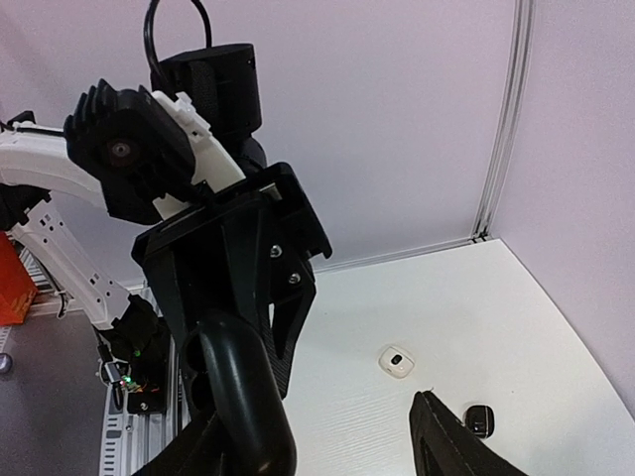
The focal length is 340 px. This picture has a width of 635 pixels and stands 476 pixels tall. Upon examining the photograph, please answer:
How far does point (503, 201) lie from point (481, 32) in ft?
1.270

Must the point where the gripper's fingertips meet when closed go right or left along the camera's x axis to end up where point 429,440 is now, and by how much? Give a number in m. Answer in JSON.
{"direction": "right", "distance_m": 0.028}

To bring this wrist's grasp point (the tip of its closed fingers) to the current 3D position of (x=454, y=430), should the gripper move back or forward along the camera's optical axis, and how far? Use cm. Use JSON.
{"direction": "back", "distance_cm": 2.6}

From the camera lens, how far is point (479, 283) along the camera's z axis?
0.641 m

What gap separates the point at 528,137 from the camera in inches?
22.96

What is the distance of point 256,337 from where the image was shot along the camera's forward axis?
9.4cm

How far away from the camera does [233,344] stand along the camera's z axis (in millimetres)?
88

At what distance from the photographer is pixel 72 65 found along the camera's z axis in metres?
0.391

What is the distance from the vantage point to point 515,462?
0.356 m

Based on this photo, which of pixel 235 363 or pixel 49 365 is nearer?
pixel 235 363

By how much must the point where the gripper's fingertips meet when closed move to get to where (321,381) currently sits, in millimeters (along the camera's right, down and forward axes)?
(3, 174, 406)

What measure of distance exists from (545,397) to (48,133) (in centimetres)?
75.5

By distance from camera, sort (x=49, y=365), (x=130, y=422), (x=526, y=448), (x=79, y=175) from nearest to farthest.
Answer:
(x=79, y=175) → (x=526, y=448) → (x=130, y=422) → (x=49, y=365)

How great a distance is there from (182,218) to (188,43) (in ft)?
1.300

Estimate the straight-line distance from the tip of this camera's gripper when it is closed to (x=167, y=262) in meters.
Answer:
0.098

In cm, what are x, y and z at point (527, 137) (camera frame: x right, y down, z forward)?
(42.8, -20.5, 58.6)

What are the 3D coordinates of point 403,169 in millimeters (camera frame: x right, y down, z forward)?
(168, -136, 655)

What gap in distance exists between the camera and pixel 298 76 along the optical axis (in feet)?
1.622

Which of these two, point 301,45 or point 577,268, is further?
point 577,268

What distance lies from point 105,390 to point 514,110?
3.118ft

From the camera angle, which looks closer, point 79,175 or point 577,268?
point 79,175

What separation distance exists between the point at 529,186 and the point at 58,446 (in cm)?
101.6

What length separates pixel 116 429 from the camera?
41.3 cm

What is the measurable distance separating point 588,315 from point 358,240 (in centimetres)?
51.4

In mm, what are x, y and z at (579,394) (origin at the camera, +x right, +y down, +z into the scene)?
(446, 269, 416)

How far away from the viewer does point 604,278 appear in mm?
443

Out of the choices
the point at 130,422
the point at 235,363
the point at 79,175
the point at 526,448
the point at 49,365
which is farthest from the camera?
the point at 49,365
